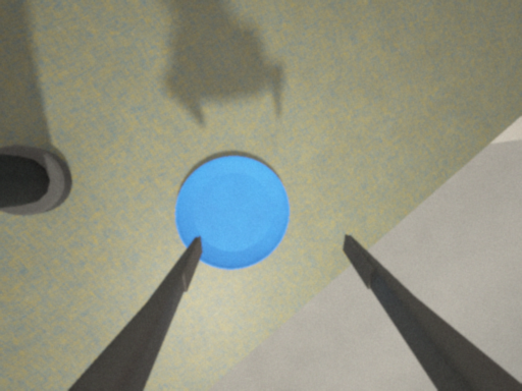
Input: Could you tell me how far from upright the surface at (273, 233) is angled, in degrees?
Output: 64
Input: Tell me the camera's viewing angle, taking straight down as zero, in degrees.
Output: 14
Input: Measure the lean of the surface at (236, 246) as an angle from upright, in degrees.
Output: 88
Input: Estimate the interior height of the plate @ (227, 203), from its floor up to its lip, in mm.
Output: 13
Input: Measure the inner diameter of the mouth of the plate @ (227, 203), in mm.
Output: 178
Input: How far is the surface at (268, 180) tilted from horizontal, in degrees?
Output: 27
